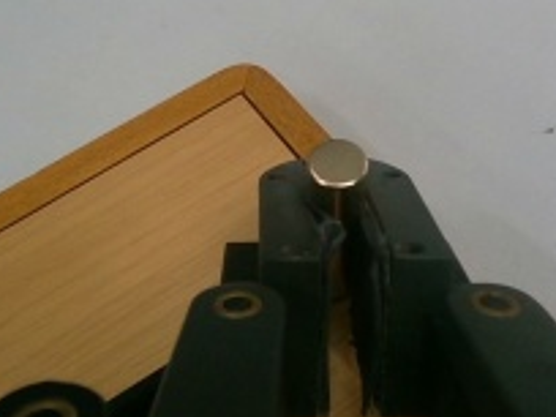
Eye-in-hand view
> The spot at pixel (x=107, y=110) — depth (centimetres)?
About 16.4 centimetres.
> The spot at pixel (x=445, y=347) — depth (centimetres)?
About 6.9 centimetres.
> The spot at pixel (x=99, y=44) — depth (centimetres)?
About 17.6 centimetres.
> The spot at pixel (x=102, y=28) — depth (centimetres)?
About 17.9 centimetres.
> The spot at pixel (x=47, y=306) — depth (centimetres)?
About 9.3 centimetres.
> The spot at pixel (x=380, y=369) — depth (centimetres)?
About 7.6 centimetres.
